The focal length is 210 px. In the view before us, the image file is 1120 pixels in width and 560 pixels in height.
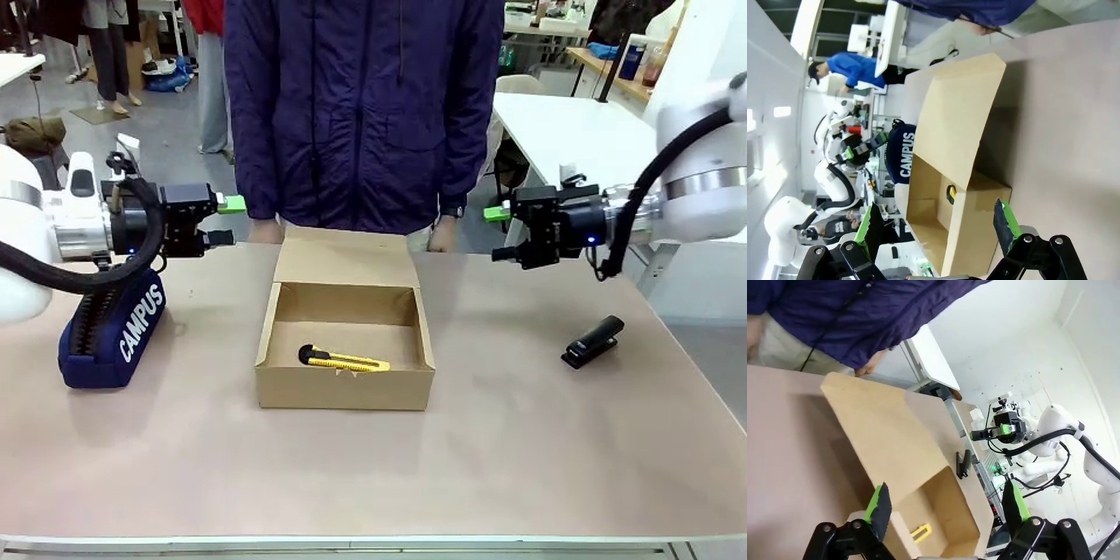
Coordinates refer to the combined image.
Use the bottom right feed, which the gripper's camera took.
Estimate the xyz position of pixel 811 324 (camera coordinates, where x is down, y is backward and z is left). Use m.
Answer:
(-0.181, -0.313, 0.223)

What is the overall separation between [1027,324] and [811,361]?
3.099 metres

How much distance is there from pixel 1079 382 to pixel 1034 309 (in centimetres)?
134.2

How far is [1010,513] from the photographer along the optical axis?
11.5 cm

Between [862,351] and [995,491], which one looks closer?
[862,351]

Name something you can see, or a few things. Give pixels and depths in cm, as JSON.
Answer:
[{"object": "knife", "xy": [921, 532], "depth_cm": 39.2}, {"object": "lid", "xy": [887, 431], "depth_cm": 31.8}]

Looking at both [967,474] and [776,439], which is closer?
[776,439]

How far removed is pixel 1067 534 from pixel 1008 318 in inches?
110.57

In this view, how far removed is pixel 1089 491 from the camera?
2701 millimetres

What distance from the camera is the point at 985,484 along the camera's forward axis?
164.8cm

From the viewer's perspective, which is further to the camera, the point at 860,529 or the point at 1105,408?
the point at 1105,408

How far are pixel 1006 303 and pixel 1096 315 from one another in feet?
3.682

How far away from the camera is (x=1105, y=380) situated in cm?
221.0

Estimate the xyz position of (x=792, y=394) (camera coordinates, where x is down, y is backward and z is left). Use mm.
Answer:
(-43, -270, 214)

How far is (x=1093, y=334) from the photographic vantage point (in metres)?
1.963

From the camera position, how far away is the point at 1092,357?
229.2cm

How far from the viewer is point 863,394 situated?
31.9 centimetres

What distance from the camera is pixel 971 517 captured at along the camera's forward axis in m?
0.426
